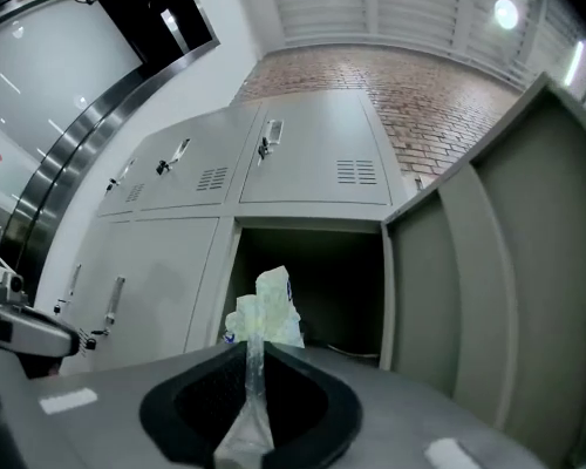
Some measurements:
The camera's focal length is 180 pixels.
Q: Of point (301, 123) and point (202, 247), which is a longer way from the camera?
A: point (301, 123)
Q: When you look at this photo, can you tell me which of the two, point (120, 251) or point (161, 130), is positioned farther away from the camera that took it?
A: point (161, 130)
Q: How far does point (169, 280) lie from the point of view of this shot? Answer in inches.
A: 10.1
Q: Are the camera and point (343, 222) separated by more than 5 inches?
A: yes
Q: please estimate depth for point (272, 150)
Answer in inches.
A: 14.6
Q: Estimate the real-world distance between point (202, 247) and point (301, 123). Answer in inches.
A: 14.5
